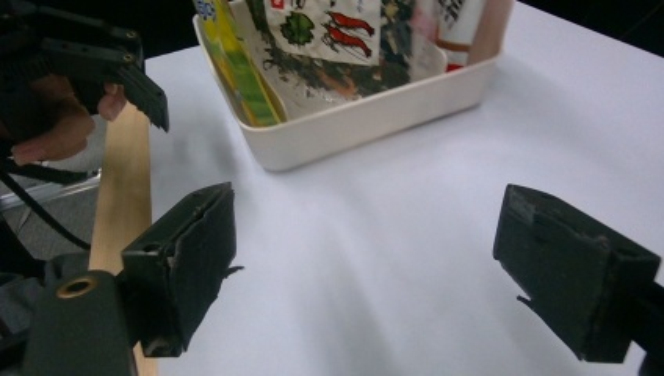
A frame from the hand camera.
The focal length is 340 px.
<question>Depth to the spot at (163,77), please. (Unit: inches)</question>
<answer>16.3 inches</answer>
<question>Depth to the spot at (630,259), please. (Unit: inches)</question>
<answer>2.4 inches</answer>
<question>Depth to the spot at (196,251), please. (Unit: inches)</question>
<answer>2.8 inches</answer>
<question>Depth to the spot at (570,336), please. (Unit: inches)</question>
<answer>2.8 inches</answer>
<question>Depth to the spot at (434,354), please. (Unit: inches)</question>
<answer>6.9 inches</answer>
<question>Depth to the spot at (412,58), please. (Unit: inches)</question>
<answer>9.9 inches</answer>
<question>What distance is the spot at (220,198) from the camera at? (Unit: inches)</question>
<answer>3.3 inches</answer>
